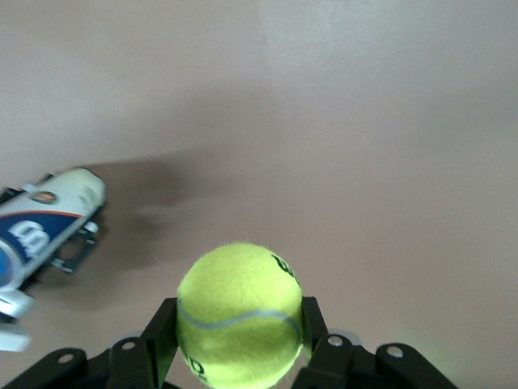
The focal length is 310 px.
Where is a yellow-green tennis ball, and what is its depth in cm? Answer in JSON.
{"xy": [239, 301], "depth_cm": 12.8}
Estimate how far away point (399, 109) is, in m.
0.45
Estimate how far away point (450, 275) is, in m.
0.57
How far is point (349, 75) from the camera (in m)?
0.43
